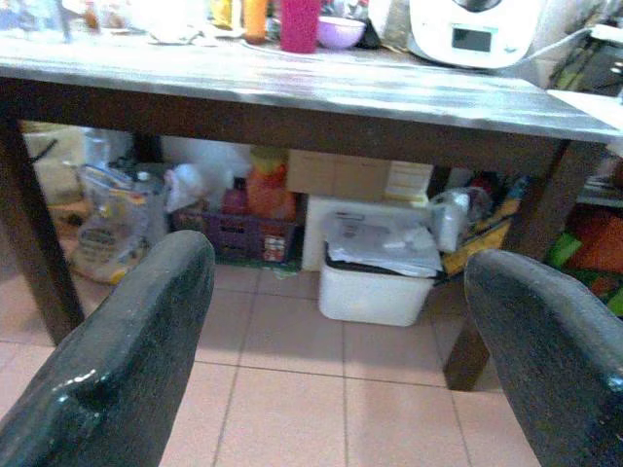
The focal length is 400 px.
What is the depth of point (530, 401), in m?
0.076
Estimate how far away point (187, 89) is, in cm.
58.4
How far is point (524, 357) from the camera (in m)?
0.078
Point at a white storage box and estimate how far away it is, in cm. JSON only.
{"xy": [353, 296], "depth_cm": 111.2}
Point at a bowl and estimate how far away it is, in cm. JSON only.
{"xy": [338, 33], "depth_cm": 96.9}
